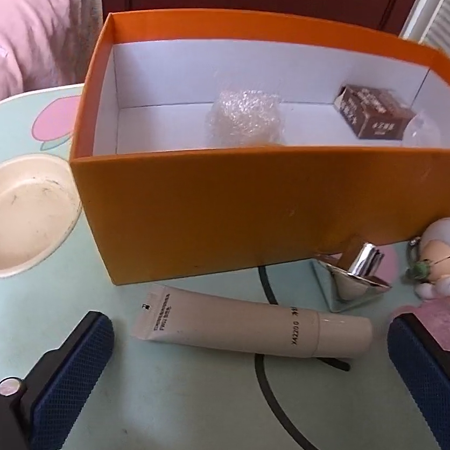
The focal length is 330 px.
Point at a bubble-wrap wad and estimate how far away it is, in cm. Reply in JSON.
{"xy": [245, 117], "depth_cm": 16.0}
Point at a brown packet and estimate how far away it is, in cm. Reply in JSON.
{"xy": [374, 112], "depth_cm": 19.9}
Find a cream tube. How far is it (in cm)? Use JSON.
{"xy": [256, 327], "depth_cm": 10.7}
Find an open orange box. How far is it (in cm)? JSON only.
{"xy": [304, 206], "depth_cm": 10.9}
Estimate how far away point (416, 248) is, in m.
0.16
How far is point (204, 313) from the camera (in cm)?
11.0
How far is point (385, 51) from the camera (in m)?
0.20
